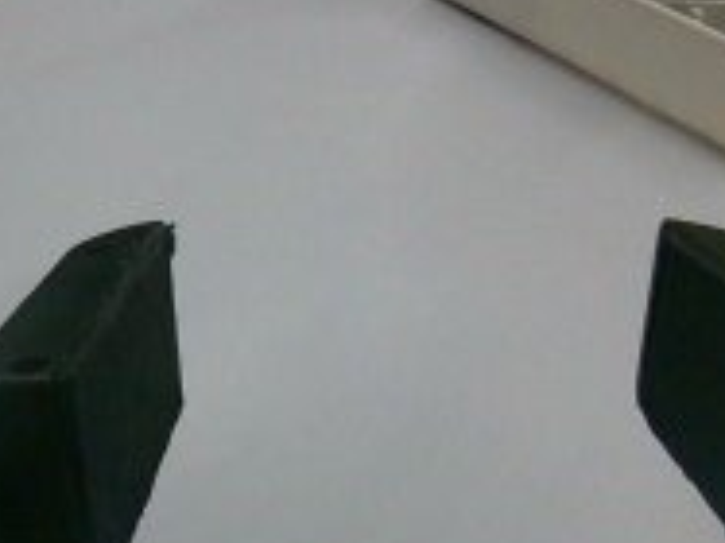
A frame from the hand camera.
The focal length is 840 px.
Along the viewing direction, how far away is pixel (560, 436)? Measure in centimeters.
Depth: 26.2 centimeters.
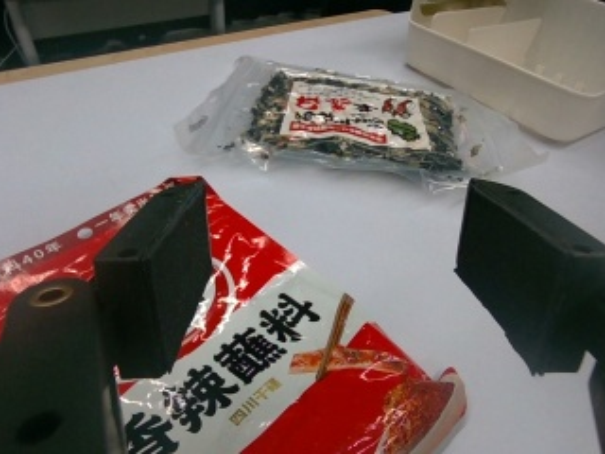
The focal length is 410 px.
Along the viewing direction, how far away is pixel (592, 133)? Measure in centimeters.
Depth: 38.7 centimeters.
